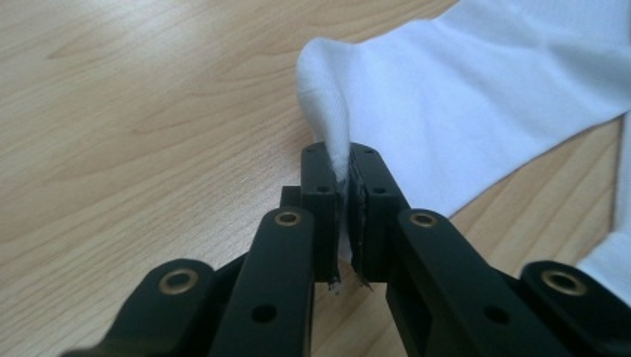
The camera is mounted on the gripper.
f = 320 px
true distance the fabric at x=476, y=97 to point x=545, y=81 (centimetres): 3.6
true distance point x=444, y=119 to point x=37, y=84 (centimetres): 16.5
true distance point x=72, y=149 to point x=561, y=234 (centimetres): 18.8
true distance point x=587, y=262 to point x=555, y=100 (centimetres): 7.2
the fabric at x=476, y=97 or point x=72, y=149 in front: point x=72, y=149
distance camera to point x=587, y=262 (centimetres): 11.5
